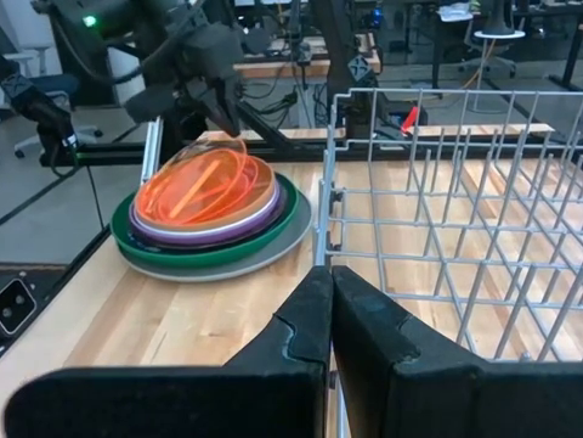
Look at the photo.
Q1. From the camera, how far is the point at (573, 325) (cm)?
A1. Somewhere near 36.0 centimetres.

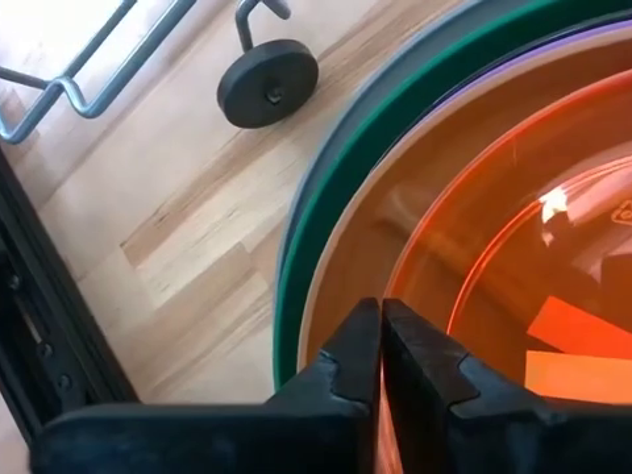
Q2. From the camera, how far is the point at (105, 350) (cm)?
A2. Somewhere near 25.6 centimetres.

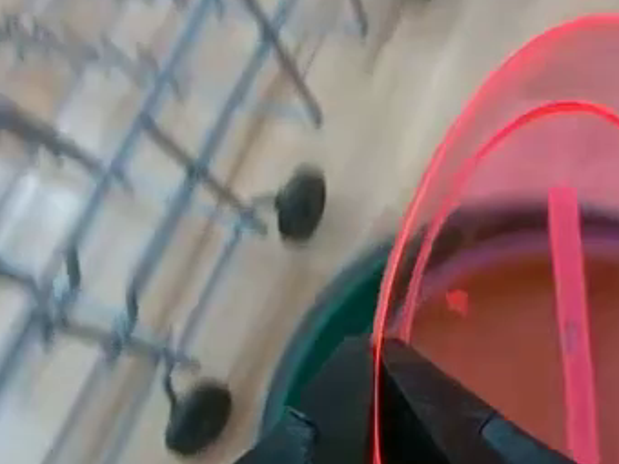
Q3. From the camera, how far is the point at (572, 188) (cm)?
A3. Somewhere near 12.5 centimetres.

